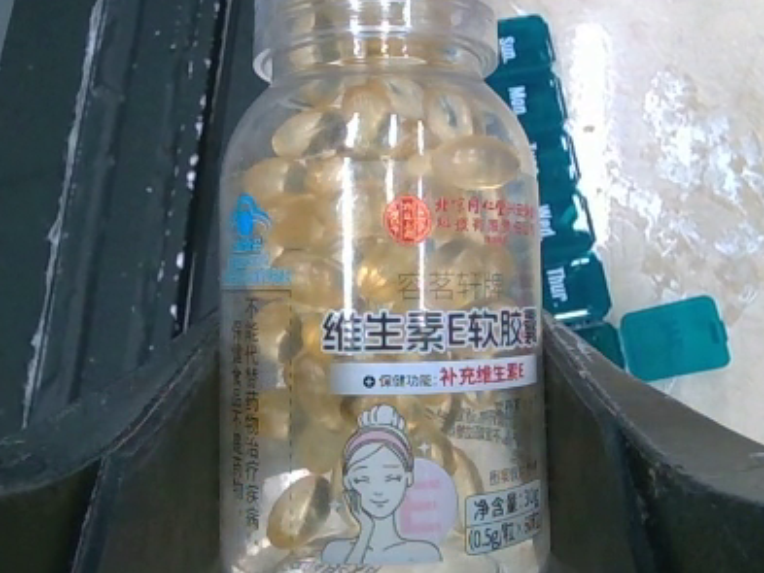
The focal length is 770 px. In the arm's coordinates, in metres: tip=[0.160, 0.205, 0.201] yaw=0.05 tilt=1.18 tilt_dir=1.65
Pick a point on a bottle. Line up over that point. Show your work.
Bottle: pixel (383, 418)
Going straight down, the gripper lands at: (385, 323)
Gap right in the picture ≈ 0.004 m
Gap up in the picture ≈ -0.021 m
Picture right, in the arm's axes = (cos(yaw), sin(yaw)) = (cos(0.05), sin(0.05)) = (0.999, 0.050)
Picture up, in the arm's axes = (-sin(yaw), cos(yaw)) = (-0.050, 0.999)
Move = gap right × picture right + gap up × picture up = 0.004 × (0.999, 0.050) + (-0.021) × (-0.050, 0.999) = (0.005, -0.021) m
Target = tip + move = (0.160, 0.205) + (0.005, -0.021) = (0.165, 0.184) m
Distance to move = √(0.005² + (-0.021)²) = 0.022 m
Lined up already (within 0.02 m)? 0.022 ≥ 0.02, so no
